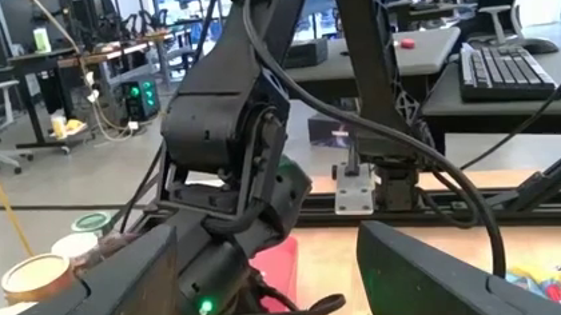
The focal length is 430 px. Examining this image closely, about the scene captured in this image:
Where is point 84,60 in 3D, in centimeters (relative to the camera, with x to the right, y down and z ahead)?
(-179.7, -89.0, 377.6)

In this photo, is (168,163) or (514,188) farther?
(514,188)

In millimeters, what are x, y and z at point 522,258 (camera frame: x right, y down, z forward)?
(266, 112, 513)

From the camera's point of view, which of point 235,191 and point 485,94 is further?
point 485,94

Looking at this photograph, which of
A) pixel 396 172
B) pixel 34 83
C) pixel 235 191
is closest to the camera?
pixel 235 191

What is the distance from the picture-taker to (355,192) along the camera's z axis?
65.4 centimetres

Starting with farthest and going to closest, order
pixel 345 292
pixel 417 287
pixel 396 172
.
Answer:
pixel 396 172
pixel 345 292
pixel 417 287

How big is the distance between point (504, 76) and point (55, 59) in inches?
146.42

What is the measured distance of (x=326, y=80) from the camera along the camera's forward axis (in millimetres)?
938

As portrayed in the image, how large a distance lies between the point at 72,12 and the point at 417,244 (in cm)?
470.6

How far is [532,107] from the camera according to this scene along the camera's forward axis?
804 millimetres

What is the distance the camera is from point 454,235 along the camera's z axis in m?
0.567

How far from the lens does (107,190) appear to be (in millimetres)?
3060

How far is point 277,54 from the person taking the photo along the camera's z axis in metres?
0.292

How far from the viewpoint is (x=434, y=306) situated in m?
0.077

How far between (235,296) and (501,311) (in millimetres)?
242

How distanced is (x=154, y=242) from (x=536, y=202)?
0.581 m

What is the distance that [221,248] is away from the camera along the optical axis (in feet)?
0.859

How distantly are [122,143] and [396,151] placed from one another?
400.0cm

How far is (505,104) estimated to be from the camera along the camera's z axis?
828 mm

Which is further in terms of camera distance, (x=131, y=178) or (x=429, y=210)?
(x=131, y=178)

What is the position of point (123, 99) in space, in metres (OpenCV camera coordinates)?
(-1.714, -0.633, 4.543)

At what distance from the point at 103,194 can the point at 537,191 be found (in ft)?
9.643
